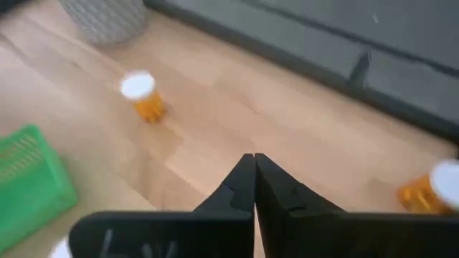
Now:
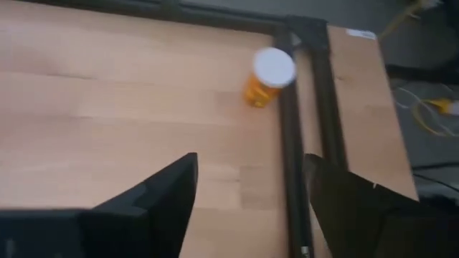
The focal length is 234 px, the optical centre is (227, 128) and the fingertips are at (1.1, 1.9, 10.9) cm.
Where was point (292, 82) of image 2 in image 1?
out of view
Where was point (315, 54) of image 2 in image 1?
out of view
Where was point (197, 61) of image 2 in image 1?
[361, 140]
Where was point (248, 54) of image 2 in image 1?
[418, 155]
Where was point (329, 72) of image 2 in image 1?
out of view
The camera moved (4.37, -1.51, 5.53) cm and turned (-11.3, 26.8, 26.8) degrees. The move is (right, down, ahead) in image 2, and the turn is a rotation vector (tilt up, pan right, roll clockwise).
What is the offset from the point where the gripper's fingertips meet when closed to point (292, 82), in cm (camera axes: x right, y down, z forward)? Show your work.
Match in image 1: out of view, so can't triangulate
Estimated depth ~ 30.3 cm
Right of the camera = (x - centre x) * depth / focal length = (292 - 227) * 30.3 / 234 = 8.4 cm
Down from the camera = (y - centre y) * depth / focal length = (82 - 128) * 30.3 / 234 = -6.0 cm
Offset = (right, down, depth) - fingertips = (8.4, -6.0, 30.3) - (1.1, 1.9, 10.9) = (7.3, -7.9, 19.4) cm
Between the fingers? no
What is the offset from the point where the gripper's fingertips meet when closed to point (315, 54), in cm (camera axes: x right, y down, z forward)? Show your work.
Match in image 1: out of view, so can't triangulate
Estimated depth ~ 32.0 cm
Right of the camera ~ 12.1 cm
Down from the camera ~ -10.3 cm
Offset = (right, down, depth) - fingertips = (12.1, -10.3, 32.0) - (1.1, 1.9, 10.9) = (11.0, -12.2, 21.1) cm
Between the fingers? no
